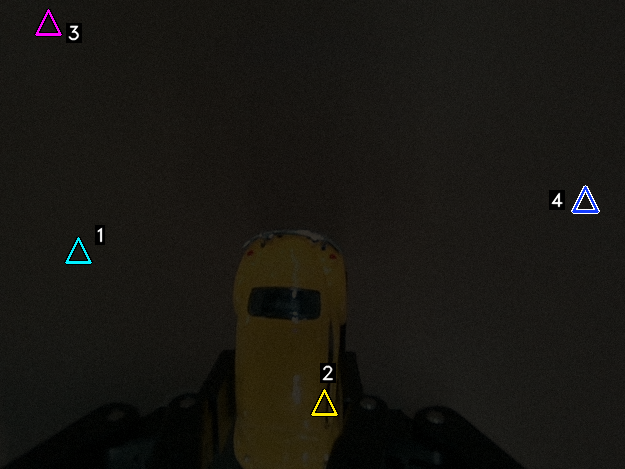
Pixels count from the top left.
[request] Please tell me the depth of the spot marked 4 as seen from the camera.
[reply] Around 200 millimetres.
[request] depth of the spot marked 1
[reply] Around 259 millimetres.
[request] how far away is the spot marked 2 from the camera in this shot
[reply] Around 140 millimetres.
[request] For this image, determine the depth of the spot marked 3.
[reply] Around 239 millimetres.
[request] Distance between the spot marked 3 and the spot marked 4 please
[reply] Around 337 millimetres.
